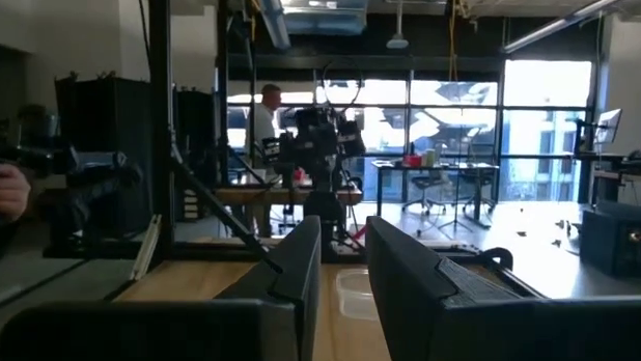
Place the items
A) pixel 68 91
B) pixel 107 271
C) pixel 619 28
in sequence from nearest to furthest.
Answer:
pixel 107 271 < pixel 68 91 < pixel 619 28

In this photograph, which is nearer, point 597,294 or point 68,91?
point 597,294

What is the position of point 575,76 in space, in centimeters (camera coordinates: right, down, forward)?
(345.6, -141.5, 455.4)

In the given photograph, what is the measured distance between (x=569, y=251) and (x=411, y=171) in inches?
76.95

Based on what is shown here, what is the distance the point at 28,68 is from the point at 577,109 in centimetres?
668.5

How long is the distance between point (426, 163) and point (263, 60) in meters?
2.621

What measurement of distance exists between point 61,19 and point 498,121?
17.681 feet

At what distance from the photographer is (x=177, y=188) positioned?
77.7 cm

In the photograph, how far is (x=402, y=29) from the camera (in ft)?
14.920

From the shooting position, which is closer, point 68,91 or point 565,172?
point 68,91

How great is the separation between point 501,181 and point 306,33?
3.349m

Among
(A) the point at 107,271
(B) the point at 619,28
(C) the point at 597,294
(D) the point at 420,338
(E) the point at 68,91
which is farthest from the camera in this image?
(B) the point at 619,28

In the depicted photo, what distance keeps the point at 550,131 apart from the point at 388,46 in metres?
2.516

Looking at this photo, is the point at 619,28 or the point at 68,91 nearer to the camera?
the point at 68,91

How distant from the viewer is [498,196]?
15.510 ft

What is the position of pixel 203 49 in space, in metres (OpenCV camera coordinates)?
(-1.405, -1.580, 4.018)

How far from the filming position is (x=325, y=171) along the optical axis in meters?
0.610

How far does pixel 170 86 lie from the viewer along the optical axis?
748mm

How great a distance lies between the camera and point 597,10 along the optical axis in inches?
155.48

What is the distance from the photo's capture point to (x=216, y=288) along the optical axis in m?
0.626

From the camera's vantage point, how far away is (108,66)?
11.432 ft

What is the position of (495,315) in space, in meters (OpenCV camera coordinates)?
(0.024, 0.019, 0.047)

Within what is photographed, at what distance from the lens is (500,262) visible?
0.750 m
